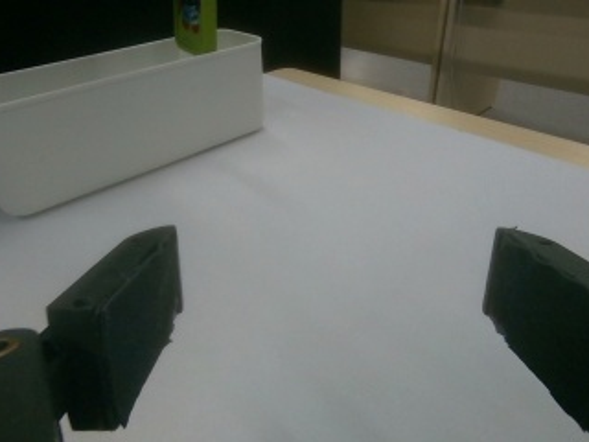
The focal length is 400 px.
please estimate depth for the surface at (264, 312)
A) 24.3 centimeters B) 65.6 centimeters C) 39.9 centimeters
A

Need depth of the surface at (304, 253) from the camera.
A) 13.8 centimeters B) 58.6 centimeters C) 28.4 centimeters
C

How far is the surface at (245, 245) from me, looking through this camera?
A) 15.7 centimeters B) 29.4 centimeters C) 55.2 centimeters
B

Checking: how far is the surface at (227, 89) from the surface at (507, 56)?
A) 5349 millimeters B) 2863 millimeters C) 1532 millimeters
C

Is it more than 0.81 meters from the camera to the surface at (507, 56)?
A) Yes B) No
A

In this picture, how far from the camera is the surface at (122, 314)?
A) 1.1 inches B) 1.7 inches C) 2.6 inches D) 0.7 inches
C

